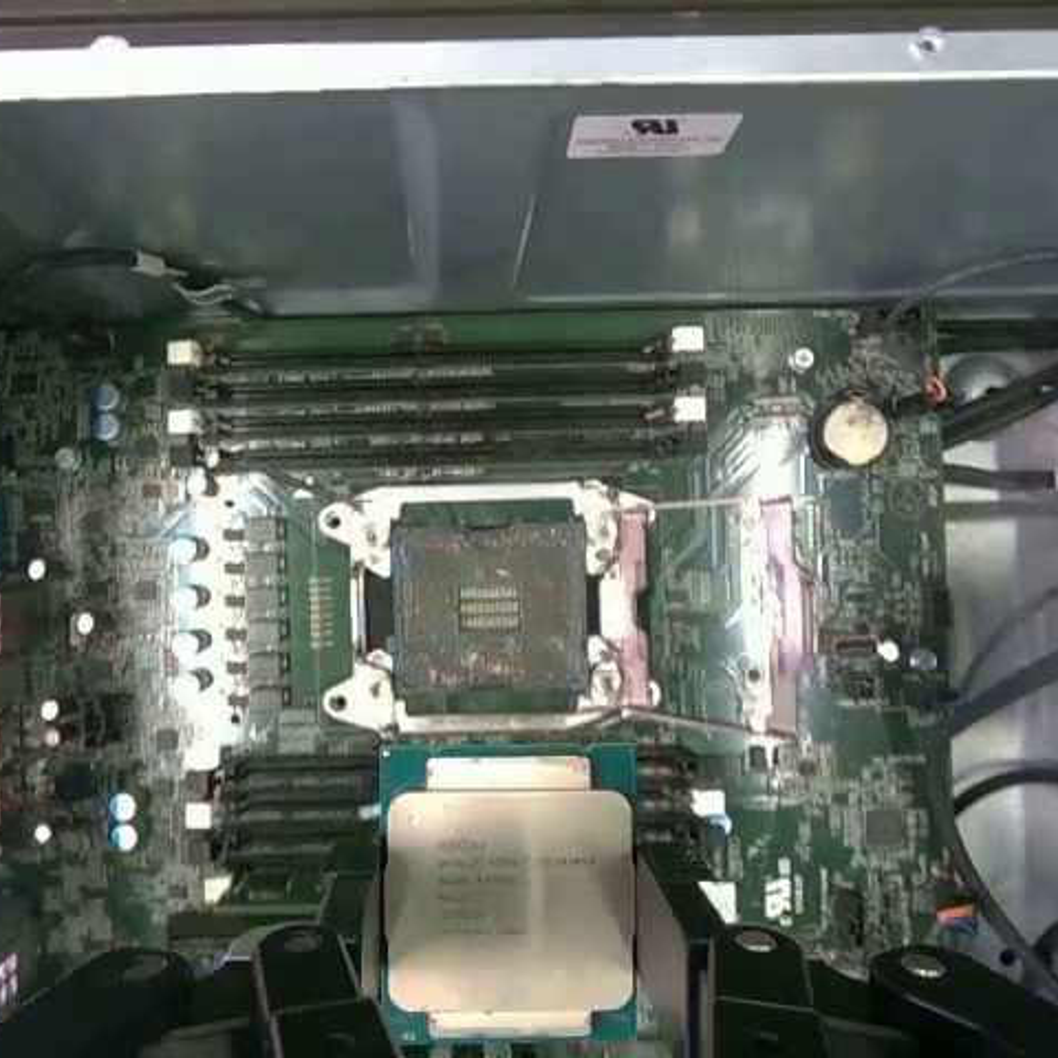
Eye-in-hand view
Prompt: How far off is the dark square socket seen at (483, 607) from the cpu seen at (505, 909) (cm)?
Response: 12.8 centimetres

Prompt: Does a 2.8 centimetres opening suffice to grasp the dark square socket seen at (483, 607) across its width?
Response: no

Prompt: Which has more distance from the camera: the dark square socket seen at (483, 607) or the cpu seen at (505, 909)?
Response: the dark square socket

